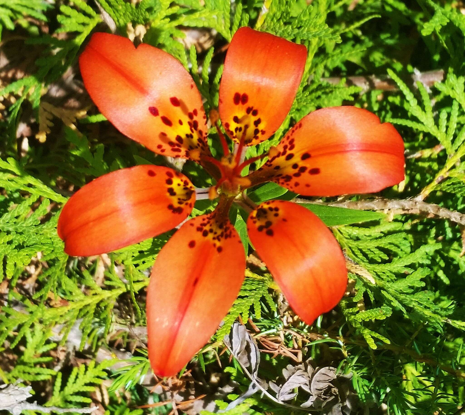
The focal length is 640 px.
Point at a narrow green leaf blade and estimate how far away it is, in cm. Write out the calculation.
Location: (341, 214)
Edge pixels: (301, 204), (385, 217)
Size in pixels = sqrt((385 - 301)**2 + (217 - 204)**2) = 85 px
True size ~ 2.1 cm
Depth = focal length * true size / size in pixels = 640 * 2.1 / 85 = 15.8 cm
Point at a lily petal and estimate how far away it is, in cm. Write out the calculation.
Location: (192, 290)
Edge pixels: (159, 375), (215, 212)
Size in pixels = sqrt((215 - 159)**2 + (375 - 212)**2) = 172 px
True size ~ 3.7 cm
Depth = focal length * true size / size in pixels = 640 * 3.7 / 172 = 13.8 cm
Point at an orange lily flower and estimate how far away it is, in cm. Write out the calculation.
Location: (172, 195)
Edge pixels: (69, 253), (359, 108)
Size in pixels = sqrt((359 - 69)**2 + (253 - 108)**2) = 324 px
True size ~ 7.3 cm
Depth = focal length * true size / size in pixels = 640 * 7.3 / 324 = 14.4 cm
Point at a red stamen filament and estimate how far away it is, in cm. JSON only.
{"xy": [240, 147], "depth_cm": 15.9}
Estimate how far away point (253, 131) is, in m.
0.159
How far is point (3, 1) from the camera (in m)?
0.185
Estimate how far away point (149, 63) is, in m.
0.147
